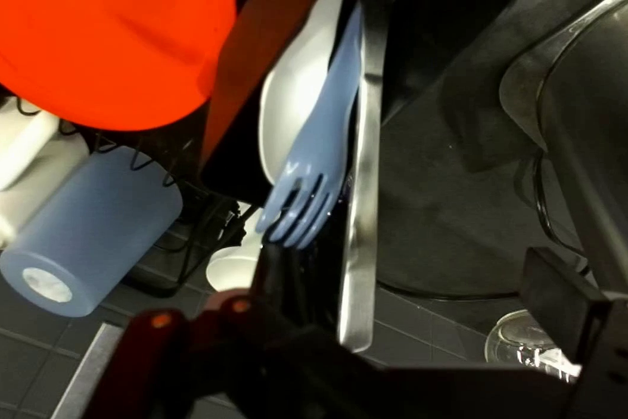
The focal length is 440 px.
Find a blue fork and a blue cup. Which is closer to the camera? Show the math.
Blue fork: at (316, 160), depth ≈ 16.1 cm
Blue cup: at (88, 236), depth ≈ 31.9 cm
Compare the depths: 16.1 < 31.9
Closer to the camera: blue fork
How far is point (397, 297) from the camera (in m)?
0.56
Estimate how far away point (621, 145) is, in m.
0.22
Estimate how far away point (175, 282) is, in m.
0.43
